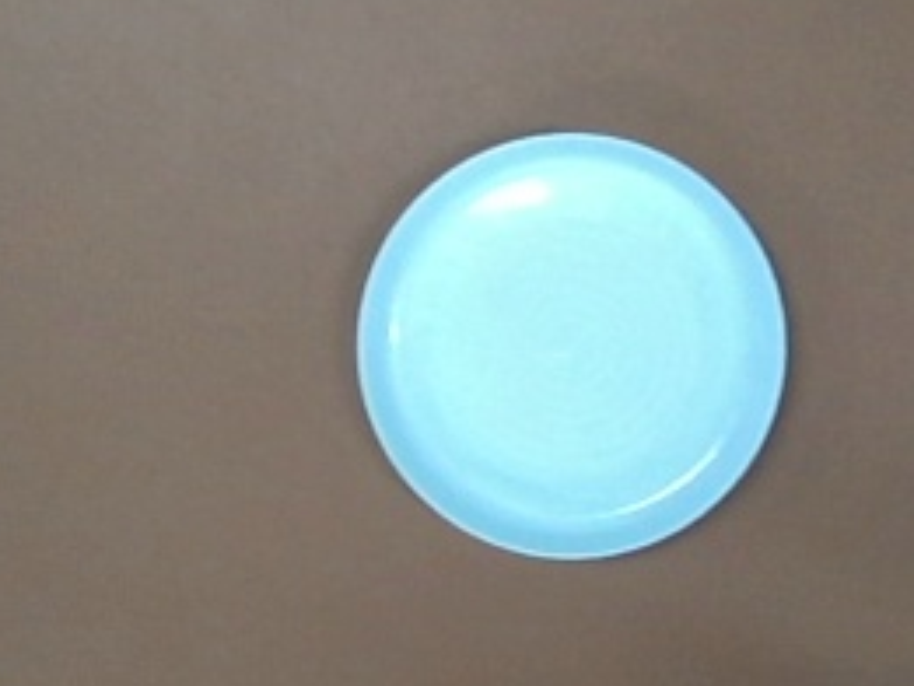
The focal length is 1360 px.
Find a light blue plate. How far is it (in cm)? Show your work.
Location: (576, 344)
Opposite edges: (421, 195), (720, 494)
Span in pixels = √((720 - 421)² + (494 - 195)²) = 423 px
True span ≈ 18.6 cm
Depth = focal length · true span / span in pixels = 1360 · 18.6 / 423 = 59.8 cm
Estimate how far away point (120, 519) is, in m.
0.64
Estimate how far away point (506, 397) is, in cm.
60.9
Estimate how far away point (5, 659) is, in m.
0.65
